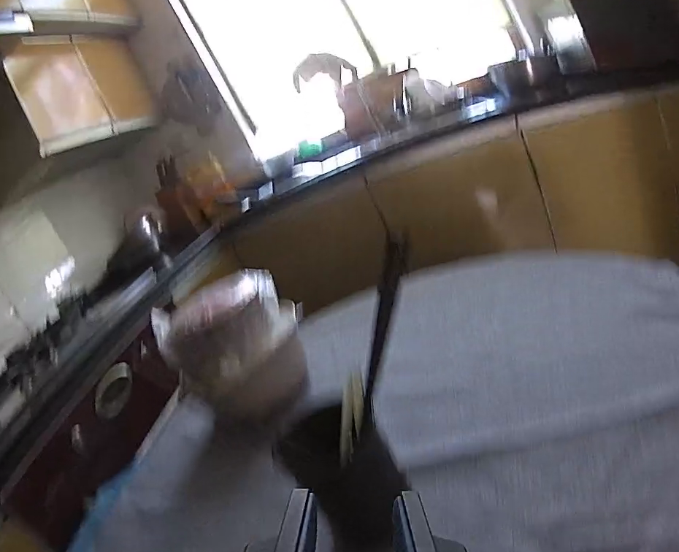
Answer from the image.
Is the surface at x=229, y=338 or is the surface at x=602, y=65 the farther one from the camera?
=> the surface at x=602, y=65
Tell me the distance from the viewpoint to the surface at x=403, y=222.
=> 1.197 meters
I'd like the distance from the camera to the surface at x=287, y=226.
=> 1.250 meters
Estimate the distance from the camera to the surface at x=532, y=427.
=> 0.346 meters
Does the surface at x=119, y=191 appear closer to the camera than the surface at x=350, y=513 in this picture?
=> no
